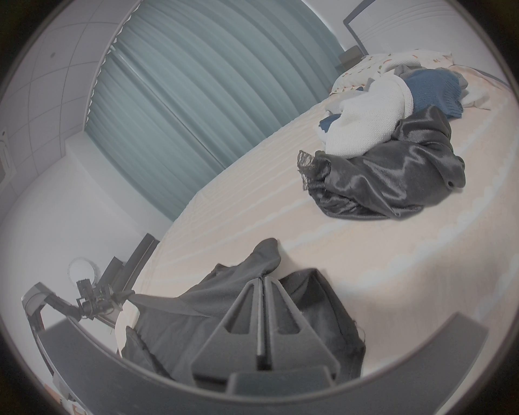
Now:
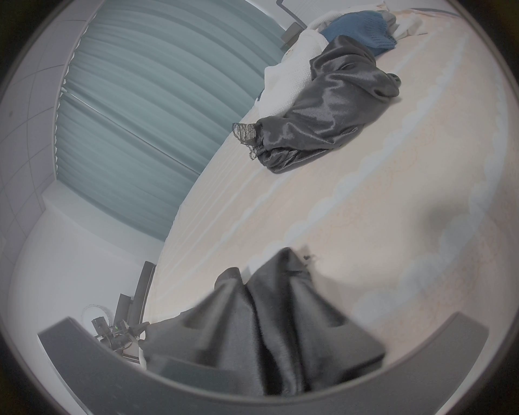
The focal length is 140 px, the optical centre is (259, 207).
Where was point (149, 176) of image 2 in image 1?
[174, 155]
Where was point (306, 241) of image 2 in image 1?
[352, 304]
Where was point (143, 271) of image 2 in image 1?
[142, 241]
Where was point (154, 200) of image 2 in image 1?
[173, 179]
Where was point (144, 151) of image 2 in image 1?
[176, 130]
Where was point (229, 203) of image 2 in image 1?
[263, 222]
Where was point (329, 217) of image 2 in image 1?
[376, 288]
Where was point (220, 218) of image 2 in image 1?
[250, 234]
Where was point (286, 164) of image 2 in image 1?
[342, 212]
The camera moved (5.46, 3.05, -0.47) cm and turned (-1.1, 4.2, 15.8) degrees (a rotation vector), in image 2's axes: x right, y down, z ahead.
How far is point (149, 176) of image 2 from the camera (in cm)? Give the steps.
Same point in image 1: (174, 155)
Lens distortion: too large to triangulate
Estimated depth ≈ 136.5 cm
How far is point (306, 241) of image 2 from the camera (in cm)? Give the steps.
Same point in image 1: (352, 304)
Lens distortion: too large to triangulate
Estimated depth ≈ 10.7 cm
